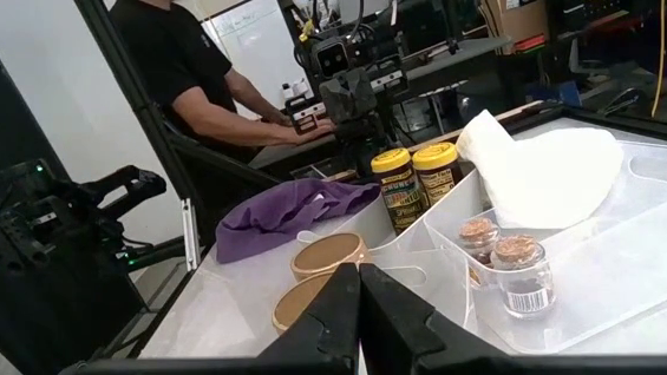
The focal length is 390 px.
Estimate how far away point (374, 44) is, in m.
0.547
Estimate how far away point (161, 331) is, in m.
0.536
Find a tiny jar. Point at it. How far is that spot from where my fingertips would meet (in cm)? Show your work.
Where the fingertips would meet: pixel (362, 278), depth ≈ 10.9 cm
Tiny jar: pixel (518, 255), depth ≈ 28.9 cm
Forward = object depth − fingertip depth = 28.9 − 10.9 = 18.0 cm
Right of the fingertips ≈ 13.6 cm
Down from the fingertips ≈ 1.3 cm
Straight-line distance = √(forward² + right² + down²) = √(18.0² + 13.6² + 1.3²) = 22.6 cm
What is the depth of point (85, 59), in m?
2.704
